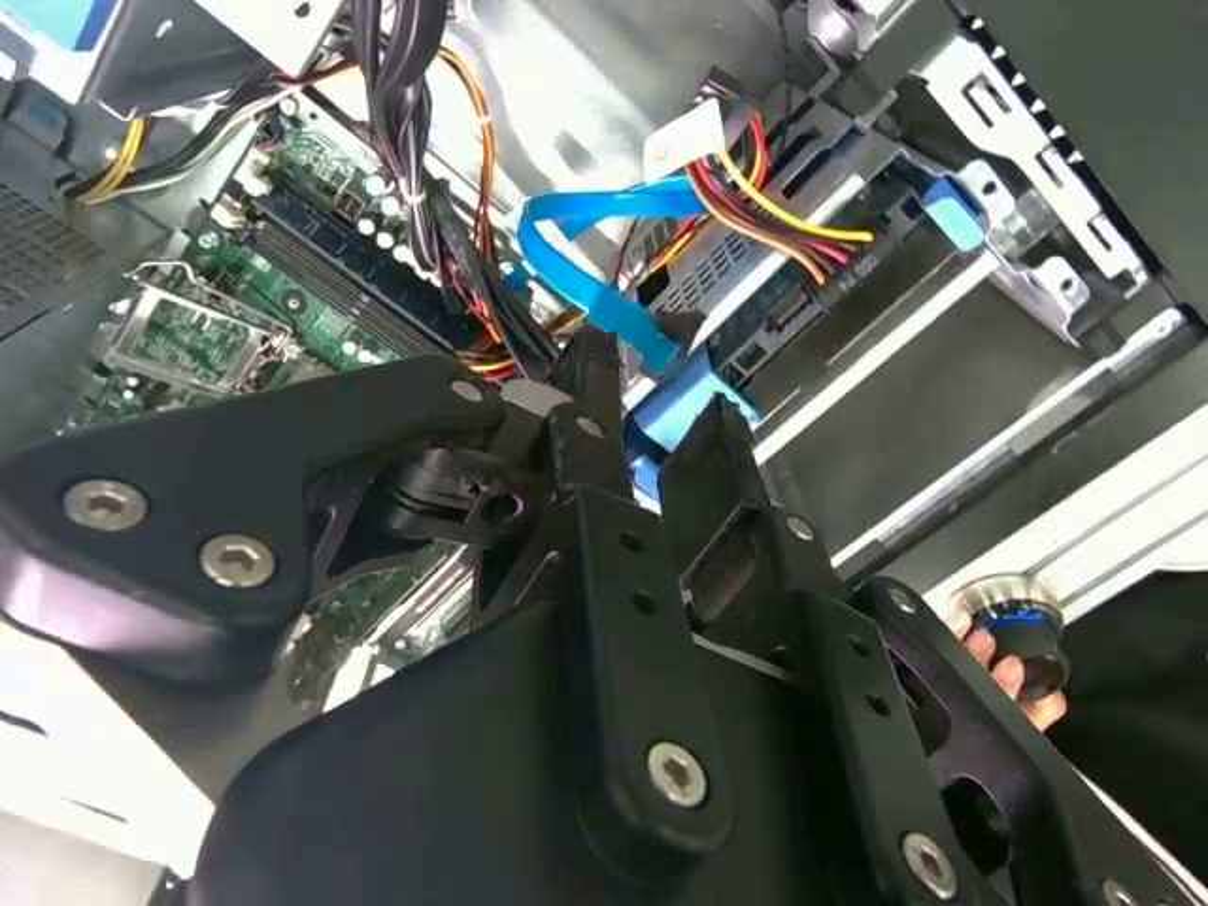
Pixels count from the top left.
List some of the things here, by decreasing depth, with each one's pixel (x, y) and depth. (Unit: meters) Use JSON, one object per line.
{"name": "green circuit board", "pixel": [340, 621], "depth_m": 0.408}
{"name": "green circuit board", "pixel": [123, 397], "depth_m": 0.368}
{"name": "green circuit board", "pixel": [199, 346], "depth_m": 0.355}
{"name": "green circuit board", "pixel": [333, 338], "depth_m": 0.354}
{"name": "green circuit board", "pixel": [321, 168], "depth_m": 0.312}
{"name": "multicolored wire bundle", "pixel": [493, 367], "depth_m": 0.290}
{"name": "multicolored wire bundle", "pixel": [257, 95], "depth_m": 0.288}
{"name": "black cable bundle", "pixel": [531, 348], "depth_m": 0.282}
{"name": "black cable bundle", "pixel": [399, 99], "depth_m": 0.231}
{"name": "multicolored wire bundle", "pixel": [737, 201], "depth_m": 0.189}
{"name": "blue ribbon cable", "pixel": [604, 306], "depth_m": 0.167}

